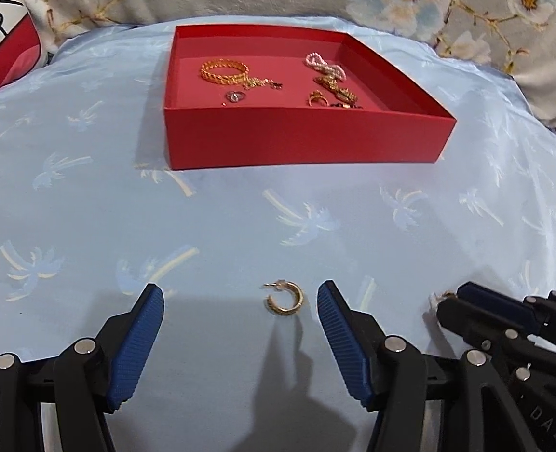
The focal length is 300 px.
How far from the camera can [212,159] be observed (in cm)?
19.6

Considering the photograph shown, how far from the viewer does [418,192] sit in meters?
0.221

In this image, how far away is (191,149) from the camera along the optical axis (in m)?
0.184

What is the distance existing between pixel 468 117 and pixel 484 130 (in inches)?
1.26

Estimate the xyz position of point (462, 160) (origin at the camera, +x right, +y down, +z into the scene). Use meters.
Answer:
(0.202, -0.066, 0.270)

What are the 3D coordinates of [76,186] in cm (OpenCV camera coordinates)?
(-13.9, -2.6, 17.0)

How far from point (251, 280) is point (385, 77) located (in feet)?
0.956

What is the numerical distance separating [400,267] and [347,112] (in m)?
0.107

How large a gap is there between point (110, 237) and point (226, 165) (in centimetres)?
9.4

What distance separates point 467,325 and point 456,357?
0.085 ft

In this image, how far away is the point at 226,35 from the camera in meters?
0.325

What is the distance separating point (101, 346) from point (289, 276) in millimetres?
102

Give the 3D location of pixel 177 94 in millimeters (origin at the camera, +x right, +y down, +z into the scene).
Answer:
(-99, -132, 264)

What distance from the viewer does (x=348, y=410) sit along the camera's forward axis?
0.112 m

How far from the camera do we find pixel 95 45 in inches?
12.42

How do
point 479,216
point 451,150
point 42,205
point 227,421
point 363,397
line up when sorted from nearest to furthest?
point 363,397 → point 227,421 → point 42,205 → point 479,216 → point 451,150

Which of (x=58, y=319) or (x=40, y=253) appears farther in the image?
(x=40, y=253)

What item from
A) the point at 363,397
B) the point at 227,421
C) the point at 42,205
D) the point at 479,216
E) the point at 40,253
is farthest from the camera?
the point at 479,216

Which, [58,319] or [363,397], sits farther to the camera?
[58,319]

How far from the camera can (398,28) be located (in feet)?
1.488

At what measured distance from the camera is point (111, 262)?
0.140 m

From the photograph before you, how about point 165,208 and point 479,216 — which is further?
point 479,216

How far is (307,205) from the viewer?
0.629ft
